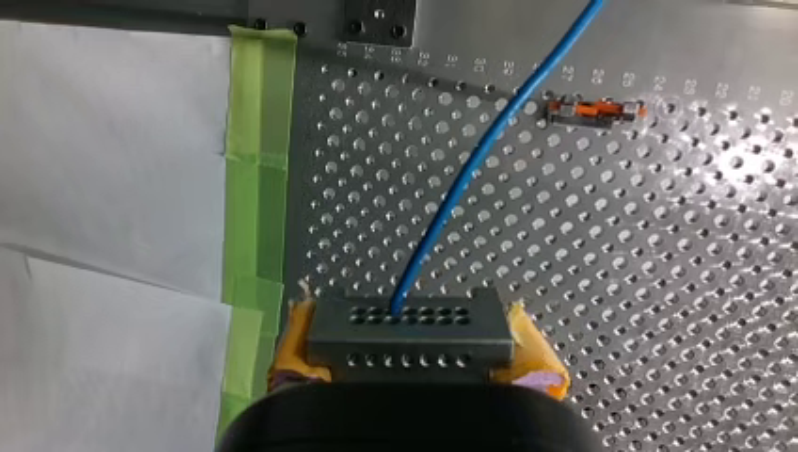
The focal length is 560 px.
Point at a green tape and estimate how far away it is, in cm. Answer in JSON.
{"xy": [264, 49], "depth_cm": 41.9}
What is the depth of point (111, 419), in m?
0.53
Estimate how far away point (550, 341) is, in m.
0.43
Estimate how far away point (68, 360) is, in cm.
52.0
